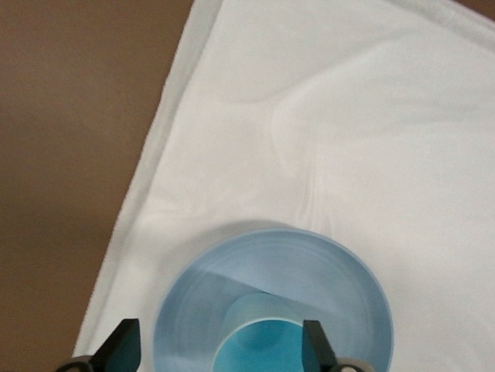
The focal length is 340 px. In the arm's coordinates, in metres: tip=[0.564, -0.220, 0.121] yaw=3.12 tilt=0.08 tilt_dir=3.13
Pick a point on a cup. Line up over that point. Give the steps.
Cup: at (262, 371)
Where the gripper would land: (217, 280)
Gap right in the picture ≈ 0.034 m
Gap up in the picture ≈ -0.070 m
Picture right, in the arm's axes = (cos(yaw), sin(yaw)) = (cos(3.12), sin(3.12)) = (-1.000, 0.022)
Picture up, in the arm's axes = (-sin(yaw), cos(yaw)) = (-0.022, -1.000)
Move = gap right * picture right + gap up * picture up = 0.034 * (-1.000, 0.022) + (-0.070) * (-0.022, -1.000) = (-0.032, 0.071) m
New position = tip + move = (0.564, -0.220) + (-0.032, 0.071) = (0.532, -0.149) m
Distance to move = sqrt((-0.032)^2 + 0.071^2) = 0.078 m
Lined up to begin with (within 0.02 m)? 0.078 >= 0.02, so no
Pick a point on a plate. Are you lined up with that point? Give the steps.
Plate: at (354, 292)
Where the gripper would land: (217, 280)
Gap right in the picture ≈ 0.115 m
Gap up in the picture ≈ -0.016 m
Picture right, in the arm's axes = (cos(yaw), sin(yaw)) = (cos(3.12), sin(3.12)) = (-1.000, 0.022)
Picture up, in the arm's axes = (-sin(yaw), cos(yaw)) = (-0.022, -1.000)
Move = gap right * picture right + gap up * picture up = 0.115 * (-1.000, 0.022) + (-0.016) * (-0.022, -1.000) = (-0.115, 0.019) m
New position = tip + move = (0.564, -0.220) + (-0.115, 0.019) = (0.449, -0.201) m
Distance to move = sqrt((-0.115)^2 + 0.019^2) = 0.117 m
Lined up (within 0.02 m)? 0.117 >= 0.02, so no
